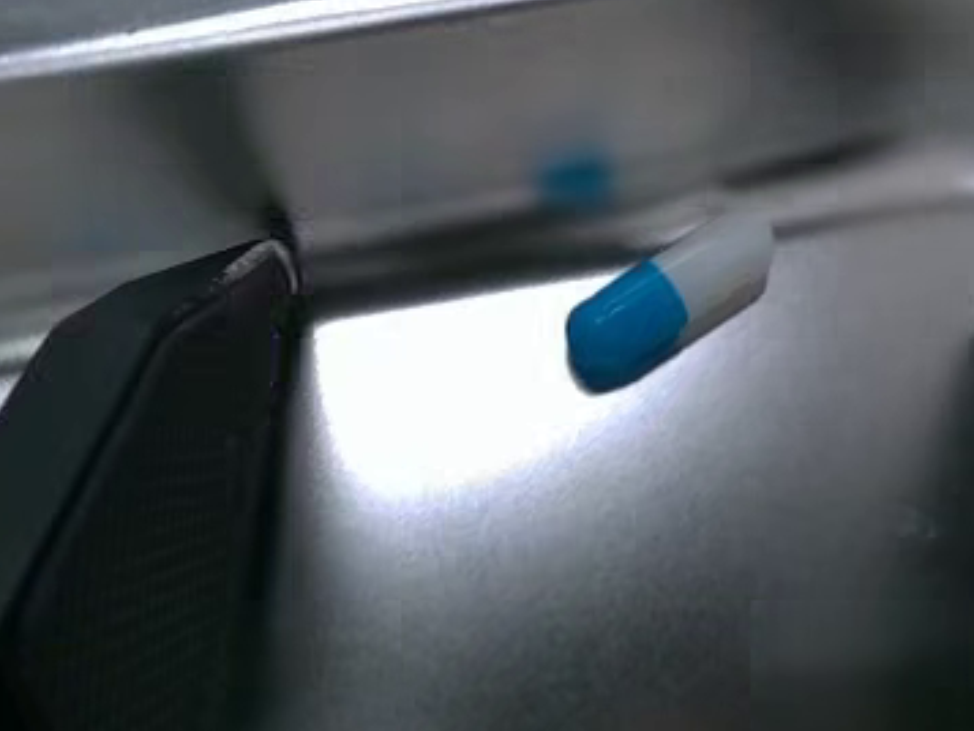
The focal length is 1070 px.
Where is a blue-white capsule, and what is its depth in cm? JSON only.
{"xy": [675, 295], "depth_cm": 10.1}
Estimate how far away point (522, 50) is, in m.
0.09
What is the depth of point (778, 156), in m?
0.11
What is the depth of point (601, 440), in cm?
9.9
